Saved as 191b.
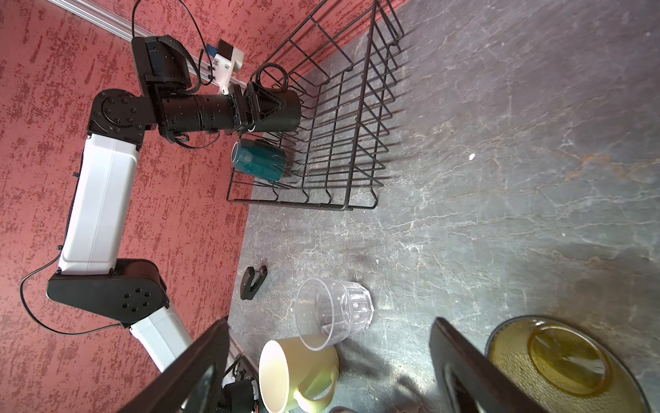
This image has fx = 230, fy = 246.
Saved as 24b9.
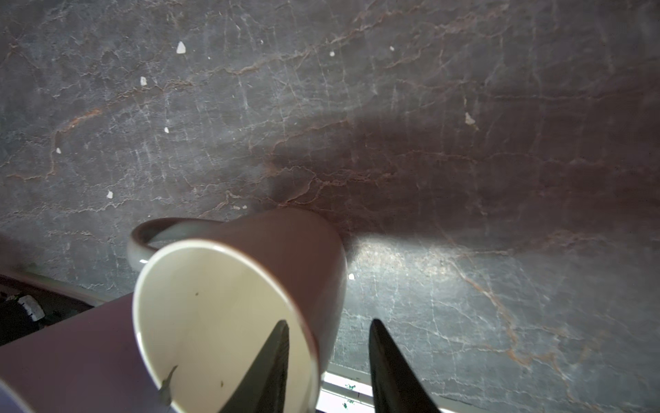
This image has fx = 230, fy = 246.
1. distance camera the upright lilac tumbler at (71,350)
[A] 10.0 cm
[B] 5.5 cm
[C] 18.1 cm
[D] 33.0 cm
[A]
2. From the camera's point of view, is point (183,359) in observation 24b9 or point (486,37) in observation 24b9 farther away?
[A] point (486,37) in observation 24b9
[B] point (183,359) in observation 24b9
[A]
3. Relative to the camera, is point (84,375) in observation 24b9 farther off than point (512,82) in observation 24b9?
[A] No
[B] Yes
[A]
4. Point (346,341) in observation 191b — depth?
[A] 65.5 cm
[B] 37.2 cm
[B]
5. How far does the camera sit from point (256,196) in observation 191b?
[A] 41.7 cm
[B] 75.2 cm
[B]
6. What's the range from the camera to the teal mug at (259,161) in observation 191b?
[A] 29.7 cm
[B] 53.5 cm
[B]
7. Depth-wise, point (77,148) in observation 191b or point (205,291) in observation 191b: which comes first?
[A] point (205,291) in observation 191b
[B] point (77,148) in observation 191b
[B]
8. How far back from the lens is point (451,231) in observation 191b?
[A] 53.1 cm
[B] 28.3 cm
[B]
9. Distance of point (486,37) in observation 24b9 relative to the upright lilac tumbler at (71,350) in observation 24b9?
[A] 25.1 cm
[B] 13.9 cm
[A]
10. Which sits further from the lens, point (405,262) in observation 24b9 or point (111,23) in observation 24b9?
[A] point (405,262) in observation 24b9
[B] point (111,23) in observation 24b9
[B]
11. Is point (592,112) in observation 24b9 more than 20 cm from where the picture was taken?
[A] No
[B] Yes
[A]
